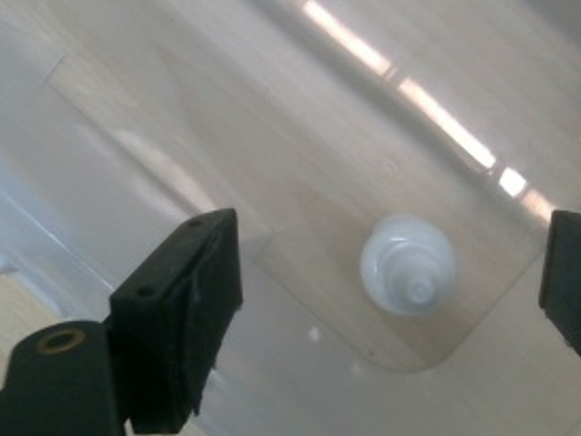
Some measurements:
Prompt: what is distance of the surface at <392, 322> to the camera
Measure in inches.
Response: I'd say 7.8 in.

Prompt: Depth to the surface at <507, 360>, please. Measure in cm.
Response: Around 19.2 cm.

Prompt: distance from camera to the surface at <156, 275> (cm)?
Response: Close to 7.7 cm.

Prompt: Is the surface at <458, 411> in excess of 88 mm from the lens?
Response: yes

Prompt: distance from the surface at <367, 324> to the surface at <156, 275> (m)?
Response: Just about 0.140 m.

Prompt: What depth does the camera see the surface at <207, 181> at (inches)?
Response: Looks like 8.2 in.

